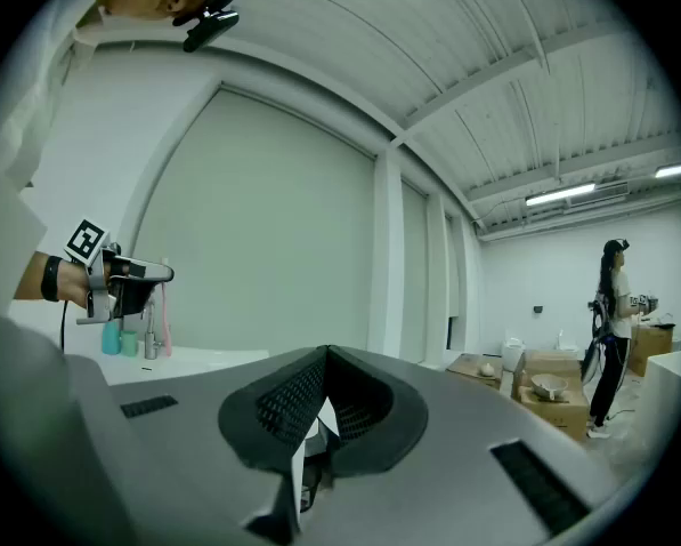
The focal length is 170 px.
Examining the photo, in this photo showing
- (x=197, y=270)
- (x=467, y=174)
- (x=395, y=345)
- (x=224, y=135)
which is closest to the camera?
(x=197, y=270)

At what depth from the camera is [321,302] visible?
3.654 feet

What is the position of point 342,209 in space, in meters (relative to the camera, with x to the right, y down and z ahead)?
(0.020, -0.493, 1.289)

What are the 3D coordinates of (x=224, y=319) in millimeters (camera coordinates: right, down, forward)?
(-594, 245, 769)

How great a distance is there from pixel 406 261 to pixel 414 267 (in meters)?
0.161

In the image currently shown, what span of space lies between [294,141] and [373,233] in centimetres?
99.2

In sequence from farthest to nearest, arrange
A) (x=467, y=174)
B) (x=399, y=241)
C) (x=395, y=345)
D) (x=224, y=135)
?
(x=467, y=174), (x=399, y=241), (x=395, y=345), (x=224, y=135)

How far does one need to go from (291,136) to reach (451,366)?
2378 mm

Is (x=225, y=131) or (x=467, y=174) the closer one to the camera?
(x=225, y=131)

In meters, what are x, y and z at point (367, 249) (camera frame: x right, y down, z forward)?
(0.227, -0.192, 1.406)

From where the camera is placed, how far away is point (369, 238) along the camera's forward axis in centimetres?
142.8

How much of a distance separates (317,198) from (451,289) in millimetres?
2068

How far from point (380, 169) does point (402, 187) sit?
46.6cm

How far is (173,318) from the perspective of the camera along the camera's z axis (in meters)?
0.619

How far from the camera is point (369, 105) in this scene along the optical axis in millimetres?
1102

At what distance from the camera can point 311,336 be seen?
1055 millimetres

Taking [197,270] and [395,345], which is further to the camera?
[395,345]

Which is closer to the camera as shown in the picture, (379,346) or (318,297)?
(318,297)

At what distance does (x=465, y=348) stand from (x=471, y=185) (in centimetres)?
243.9

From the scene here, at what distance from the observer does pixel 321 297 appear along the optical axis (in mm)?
1116

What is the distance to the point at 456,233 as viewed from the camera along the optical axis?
2468mm

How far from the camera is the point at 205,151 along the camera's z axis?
72.1cm

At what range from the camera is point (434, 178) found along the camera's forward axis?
198.6cm
